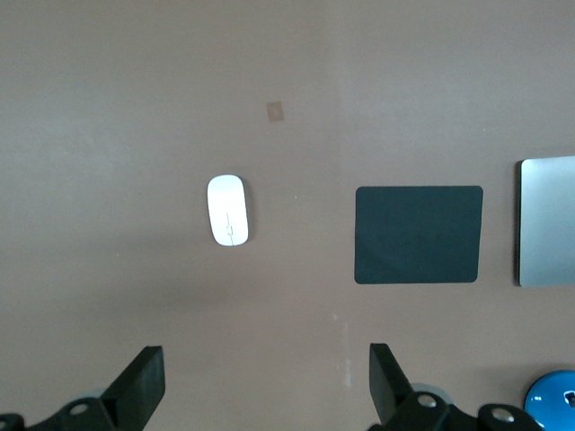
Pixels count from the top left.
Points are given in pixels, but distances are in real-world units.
**Work out how far pixel <186, 114> is from pixel <518, 322>. Reply in plain English.**
657 mm

**Could you estimate how far pixel <57, 177> is from the camera? Reply in plain English.**
Maybe 555 mm.

**Is it more than 260 mm from the camera to pixel <463, 153>?**
Yes

**How far away from the viewer does pixel <518, 322> sit? Reply in plain English.**
598 mm.

**What depth would a depth sensor at the camera report for pixel <186, 114>? Reply in plain English.**
542 mm or so.

**From where this photo was taken, how far away is pixel <89, 217>? Reply in plain English.**
Its depth is about 565 mm.

**Camera distance of pixel <225, 96>? Reply in plain English.**
Maybe 538 mm.

**how far is it pixel <225, 96> to pixel <57, 177>
Reply in plain English.**
approx 302 mm

